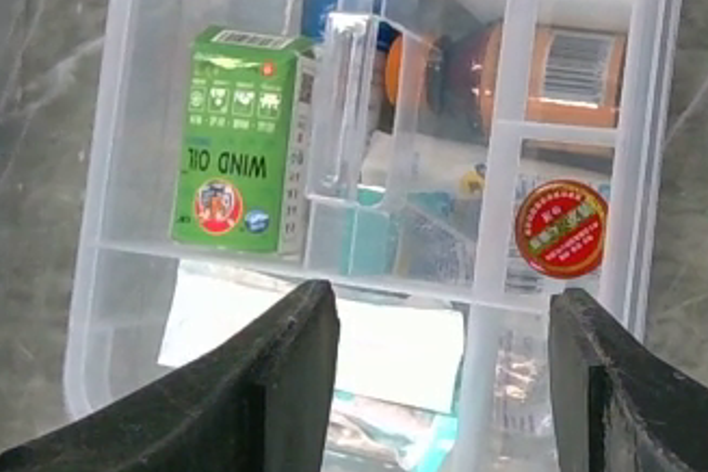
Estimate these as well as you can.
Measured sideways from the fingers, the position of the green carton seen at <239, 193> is 6.2 cm to the left.
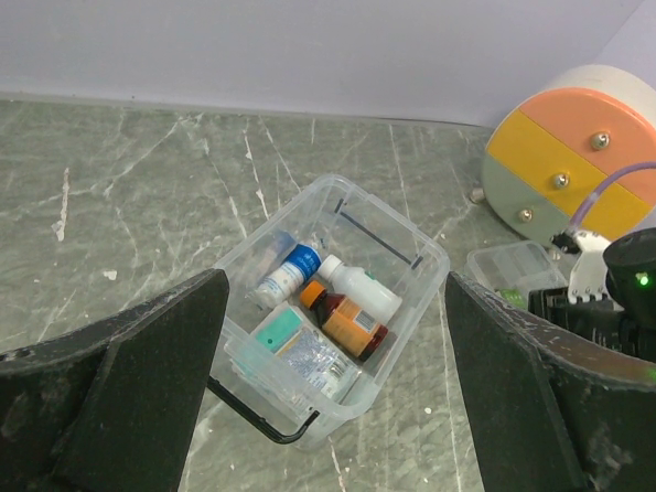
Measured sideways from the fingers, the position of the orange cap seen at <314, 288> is 4.4 cm to the left.
